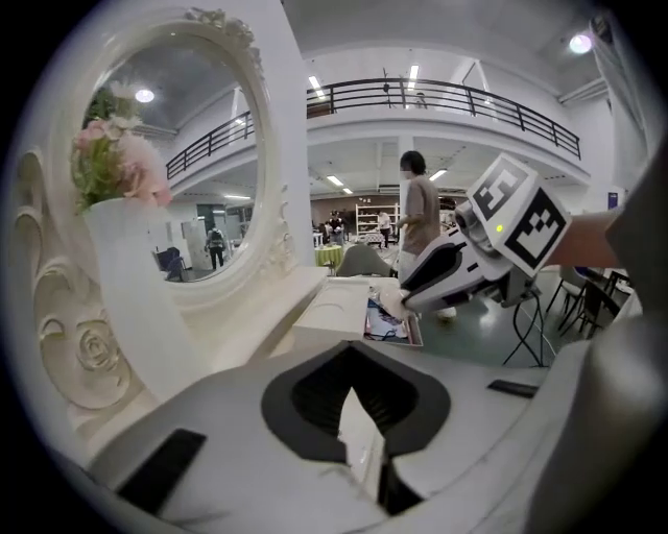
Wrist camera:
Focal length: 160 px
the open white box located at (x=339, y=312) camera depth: 35 centimetres
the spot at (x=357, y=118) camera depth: 202 centimetres
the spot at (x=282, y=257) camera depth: 50 centimetres
